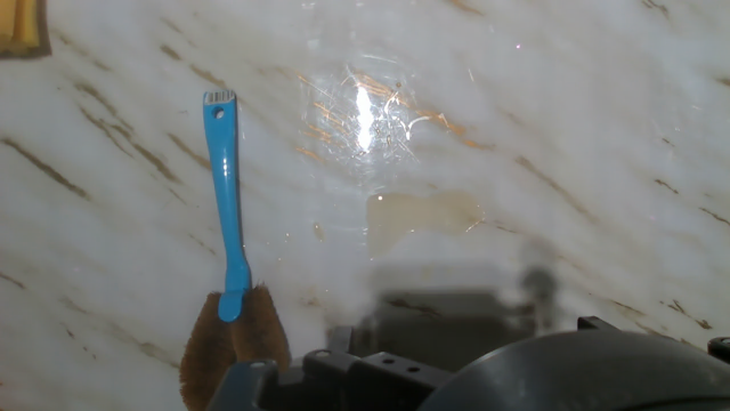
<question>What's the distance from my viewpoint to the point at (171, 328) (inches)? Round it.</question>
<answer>17 inches.</answer>
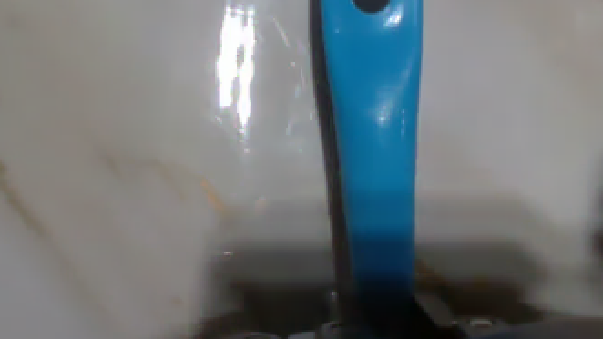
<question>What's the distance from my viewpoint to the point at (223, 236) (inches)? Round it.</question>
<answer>10 inches.</answer>
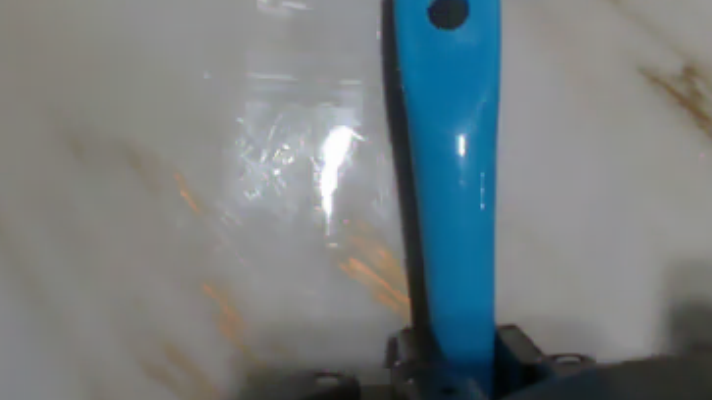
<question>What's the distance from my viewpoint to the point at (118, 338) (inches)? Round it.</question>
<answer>10 inches.</answer>
